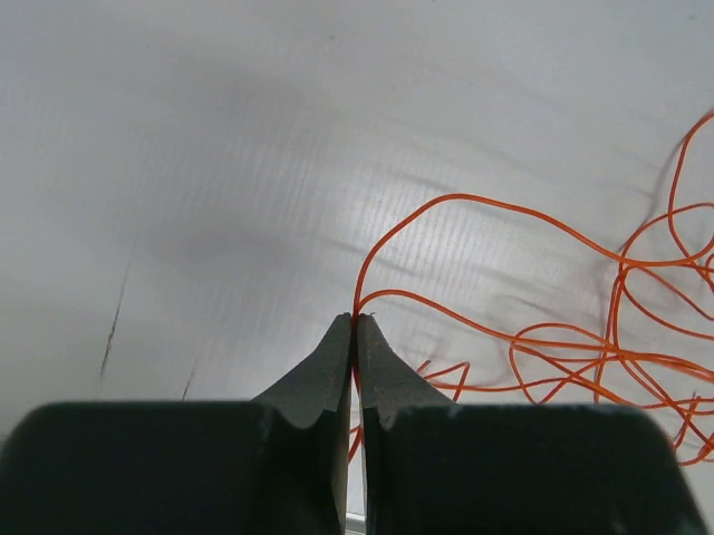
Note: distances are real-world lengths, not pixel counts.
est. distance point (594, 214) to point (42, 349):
28cm
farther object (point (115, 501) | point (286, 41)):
Point (286, 41)
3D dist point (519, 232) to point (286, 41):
14cm
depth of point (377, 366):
10cm
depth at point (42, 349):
21cm
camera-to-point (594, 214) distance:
22cm
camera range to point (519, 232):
22cm
